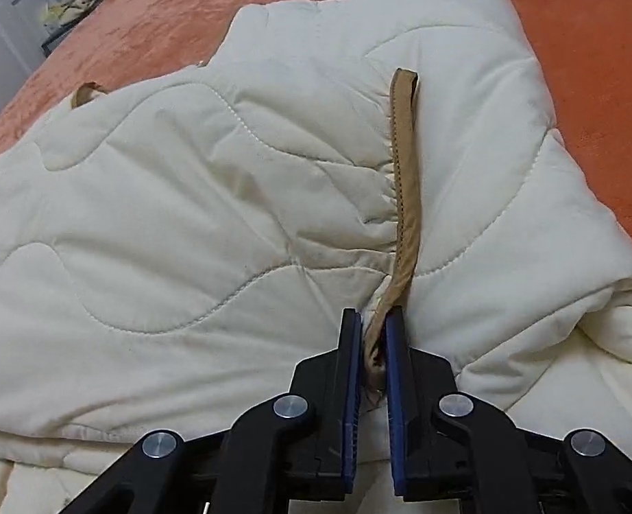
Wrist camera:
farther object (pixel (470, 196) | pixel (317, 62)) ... Pixel (317, 62)
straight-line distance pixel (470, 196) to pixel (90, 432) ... 13.8 centimetres
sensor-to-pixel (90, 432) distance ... 11.8 centimetres
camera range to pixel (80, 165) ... 16.0 centimetres
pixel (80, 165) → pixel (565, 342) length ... 18.6 centimetres
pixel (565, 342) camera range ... 8.9 centimetres
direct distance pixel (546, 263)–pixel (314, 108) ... 8.5 centimetres
